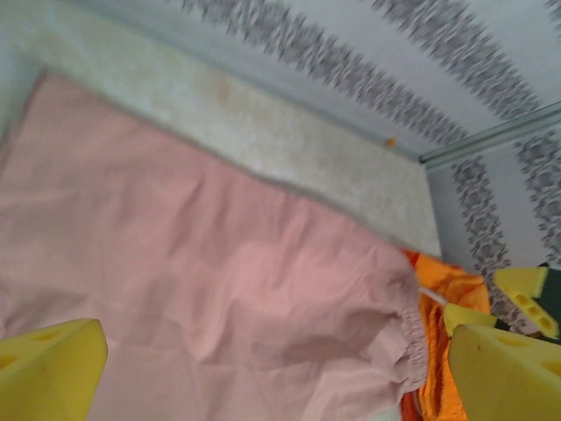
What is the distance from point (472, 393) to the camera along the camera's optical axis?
0.277 ft

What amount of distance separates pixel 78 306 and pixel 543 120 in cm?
83.6

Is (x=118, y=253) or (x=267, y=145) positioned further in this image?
(x=267, y=145)

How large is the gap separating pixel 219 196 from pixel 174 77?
152mm

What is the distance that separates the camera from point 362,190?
1.964 feet

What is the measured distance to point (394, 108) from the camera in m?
0.629

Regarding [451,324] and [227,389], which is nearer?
[227,389]

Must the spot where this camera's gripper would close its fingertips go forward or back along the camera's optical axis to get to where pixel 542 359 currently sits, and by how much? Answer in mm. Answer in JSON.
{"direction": "back", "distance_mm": 23}

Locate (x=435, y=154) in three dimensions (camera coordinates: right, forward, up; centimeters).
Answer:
(38.5, 82.3, 14.0)

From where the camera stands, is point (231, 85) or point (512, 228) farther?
point (512, 228)

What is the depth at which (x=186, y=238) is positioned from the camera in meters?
0.352

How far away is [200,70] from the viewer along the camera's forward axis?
1.400 feet

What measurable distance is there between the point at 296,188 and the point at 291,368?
9.31 inches

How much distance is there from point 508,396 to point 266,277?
1.082ft

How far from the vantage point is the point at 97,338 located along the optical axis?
0.302 feet

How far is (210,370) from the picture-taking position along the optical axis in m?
0.331

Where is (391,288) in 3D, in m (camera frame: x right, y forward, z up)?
(0.162, 0.477, -0.104)

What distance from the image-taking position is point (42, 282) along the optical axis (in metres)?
0.267

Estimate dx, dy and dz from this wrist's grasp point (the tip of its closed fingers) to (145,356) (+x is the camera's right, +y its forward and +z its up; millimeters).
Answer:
(-115, 209, -92)

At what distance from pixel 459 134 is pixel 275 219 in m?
0.565

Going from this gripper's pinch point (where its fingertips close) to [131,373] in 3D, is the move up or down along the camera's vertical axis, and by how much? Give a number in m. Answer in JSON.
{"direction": "down", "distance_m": 0.102}

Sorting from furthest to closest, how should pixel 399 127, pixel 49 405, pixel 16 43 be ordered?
pixel 399 127 → pixel 16 43 → pixel 49 405

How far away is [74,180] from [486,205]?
780 mm

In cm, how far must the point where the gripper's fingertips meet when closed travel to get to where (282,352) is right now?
31.4

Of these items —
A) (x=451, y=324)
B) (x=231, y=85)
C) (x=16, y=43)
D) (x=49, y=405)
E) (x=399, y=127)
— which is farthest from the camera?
(x=399, y=127)

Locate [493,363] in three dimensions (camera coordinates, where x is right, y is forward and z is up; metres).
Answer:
(0.049, 0.077, -0.034)

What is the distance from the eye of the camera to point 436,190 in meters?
0.838
